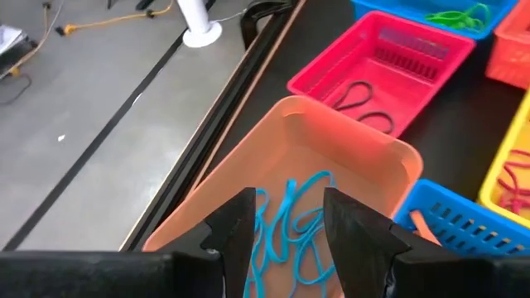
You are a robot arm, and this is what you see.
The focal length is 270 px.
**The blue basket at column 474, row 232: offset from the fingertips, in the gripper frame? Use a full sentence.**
Shift 5.4 inches to the right, 2.5 inches down and 2.5 inches forward.

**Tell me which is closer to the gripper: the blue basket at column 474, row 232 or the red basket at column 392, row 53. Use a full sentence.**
The hand is nearer to either the blue basket at column 474, row 232 or the red basket at column 392, row 53, and that one is the blue basket.

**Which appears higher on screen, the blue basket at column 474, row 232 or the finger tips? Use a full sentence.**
In the camera image, the finger tips appear higher than the blue basket at column 474, row 232.

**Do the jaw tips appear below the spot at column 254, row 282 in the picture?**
No.

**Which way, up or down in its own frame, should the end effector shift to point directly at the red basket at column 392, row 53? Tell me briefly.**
It's up in the gripper's frame.

